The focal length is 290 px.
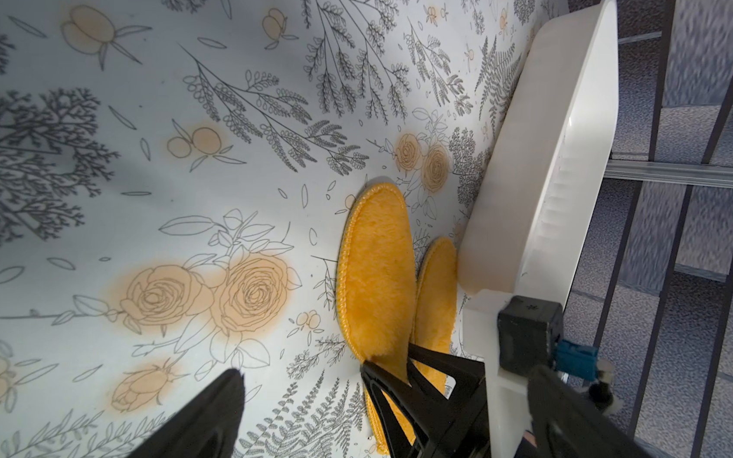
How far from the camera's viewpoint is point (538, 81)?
294 millimetres

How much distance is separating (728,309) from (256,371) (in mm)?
897

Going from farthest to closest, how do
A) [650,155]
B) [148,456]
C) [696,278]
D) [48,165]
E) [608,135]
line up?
[650,155] > [696,278] > [608,135] > [48,165] > [148,456]

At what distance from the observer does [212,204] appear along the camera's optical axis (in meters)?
0.140

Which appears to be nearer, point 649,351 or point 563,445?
point 563,445

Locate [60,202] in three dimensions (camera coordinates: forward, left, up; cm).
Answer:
(10.8, 10.7, 0.9)

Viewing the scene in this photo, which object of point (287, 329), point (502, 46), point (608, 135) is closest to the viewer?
point (287, 329)

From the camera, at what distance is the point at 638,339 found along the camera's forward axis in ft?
2.111

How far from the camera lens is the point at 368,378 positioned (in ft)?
0.715

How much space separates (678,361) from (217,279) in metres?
0.889

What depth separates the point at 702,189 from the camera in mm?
637

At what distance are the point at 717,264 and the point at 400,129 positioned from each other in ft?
2.735

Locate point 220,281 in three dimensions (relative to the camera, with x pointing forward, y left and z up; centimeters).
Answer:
(15.1, 7.2, -2.4)

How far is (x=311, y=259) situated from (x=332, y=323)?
0.168 ft

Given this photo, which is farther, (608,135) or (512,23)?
(608,135)

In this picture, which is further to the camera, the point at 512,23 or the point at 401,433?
the point at 512,23

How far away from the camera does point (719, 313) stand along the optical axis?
0.571 metres

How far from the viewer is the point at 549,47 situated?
299mm

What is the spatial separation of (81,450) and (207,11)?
0.579 ft

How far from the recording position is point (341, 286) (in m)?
0.199

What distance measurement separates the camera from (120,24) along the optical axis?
107 mm

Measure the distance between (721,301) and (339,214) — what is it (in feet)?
2.818

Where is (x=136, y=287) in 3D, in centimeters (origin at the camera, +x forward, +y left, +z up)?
(12.8, 9.6, -2.2)
